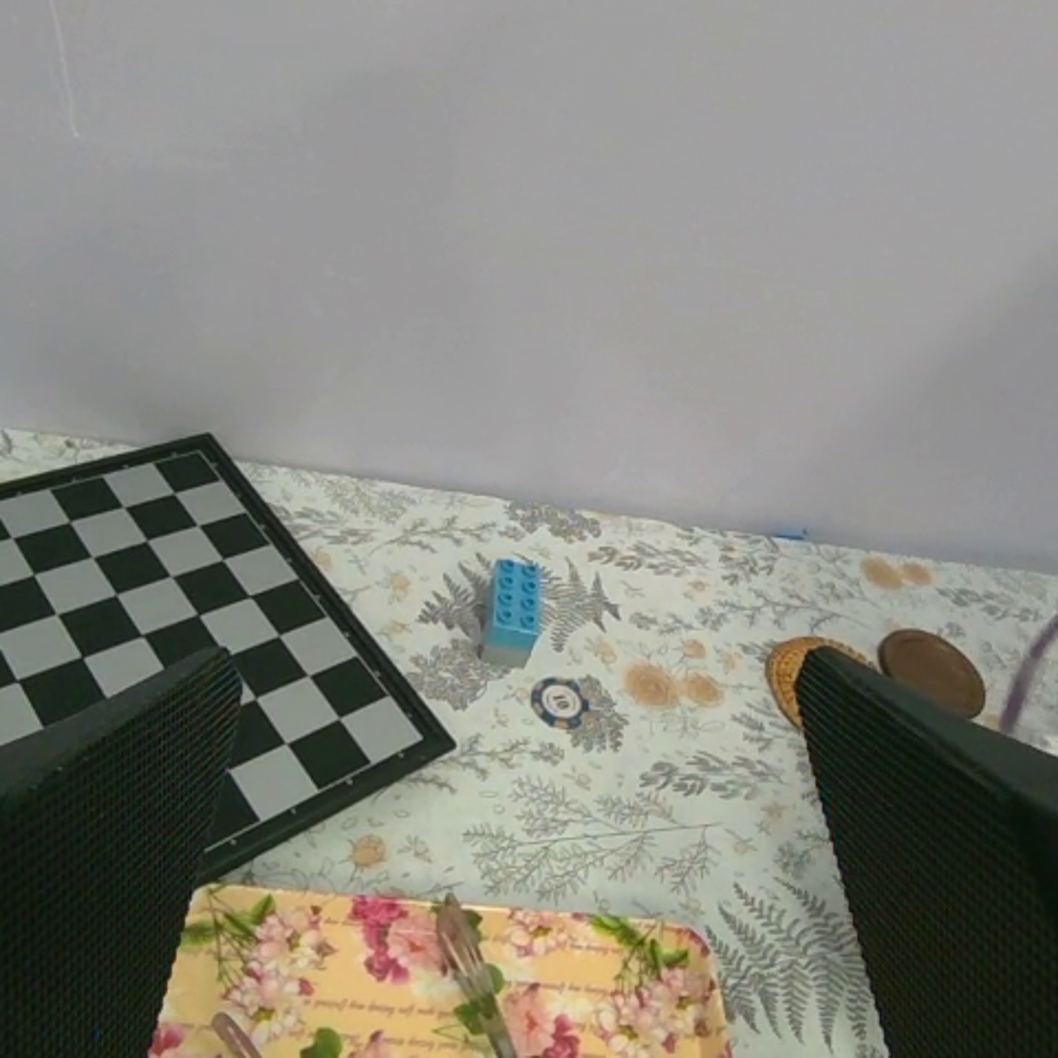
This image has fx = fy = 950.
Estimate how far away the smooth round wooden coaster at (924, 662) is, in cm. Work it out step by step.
Real size: about 8.8 cm
Edge pixels: (885, 640), (984, 697)
Size in pixels = sqrt((984 - 885)^2 + (697 - 640)^2) = 114 px
Distance = focal length * real size / size in pixels = 950 * 8.8 / 114 = 73.3 cm
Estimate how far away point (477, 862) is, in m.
0.540
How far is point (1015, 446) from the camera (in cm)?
80.3
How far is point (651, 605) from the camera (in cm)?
73.3
